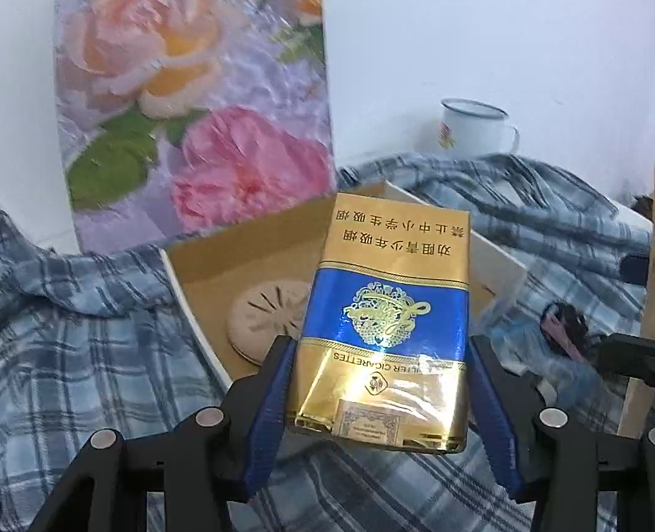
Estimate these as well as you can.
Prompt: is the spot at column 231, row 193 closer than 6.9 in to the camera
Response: no

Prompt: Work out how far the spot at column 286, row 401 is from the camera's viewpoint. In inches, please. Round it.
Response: 4

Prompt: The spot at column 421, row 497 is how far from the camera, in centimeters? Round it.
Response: 18

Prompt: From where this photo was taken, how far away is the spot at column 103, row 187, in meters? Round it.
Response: 0.33

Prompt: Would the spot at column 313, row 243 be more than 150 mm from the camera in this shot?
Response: yes

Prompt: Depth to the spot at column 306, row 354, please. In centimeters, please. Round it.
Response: 11

